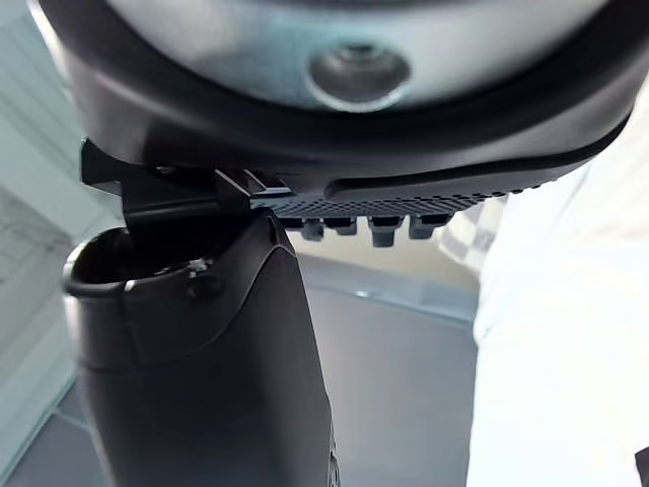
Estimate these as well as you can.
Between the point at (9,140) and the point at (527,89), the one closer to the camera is the point at (527,89).
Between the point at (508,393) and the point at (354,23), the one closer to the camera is the point at (354,23).
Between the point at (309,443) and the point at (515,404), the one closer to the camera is the point at (309,443).
